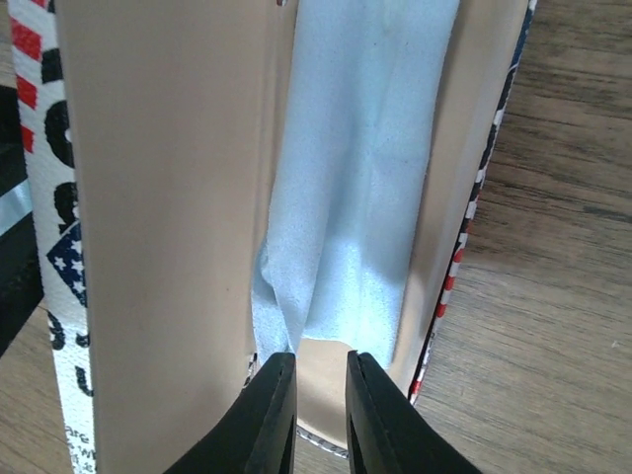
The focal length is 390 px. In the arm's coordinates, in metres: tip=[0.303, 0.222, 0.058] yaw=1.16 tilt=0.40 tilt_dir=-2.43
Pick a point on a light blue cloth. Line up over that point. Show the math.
Light blue cloth: pixel (330, 276)
Going straight down, the gripper lands at: (353, 322)
Error right in the picture ≈ -0.007 m
Error up in the picture ≈ 0.016 m
Picture right, in the arm's axes = (cos(yaw), sin(yaw)) = (cos(1.16), sin(1.16)) = (0.399, 0.917)
Picture up, in the arm's axes = (-sin(yaw), cos(yaw)) = (-0.917, 0.399)
Move = error right · picture right + error up · picture up = -0.007 · (0.399, 0.917) + 0.016 · (-0.917, 0.399) = (-0.017, 0.000) m
New position = tip + move = (0.303, 0.222) + (-0.017, 0.000) = (0.286, 0.222) m
Distance to move = √((-0.017)² + 0.000²) = 0.017 m
Lined up already (within 0.02 m)? 0.017 < 0.02, so yes
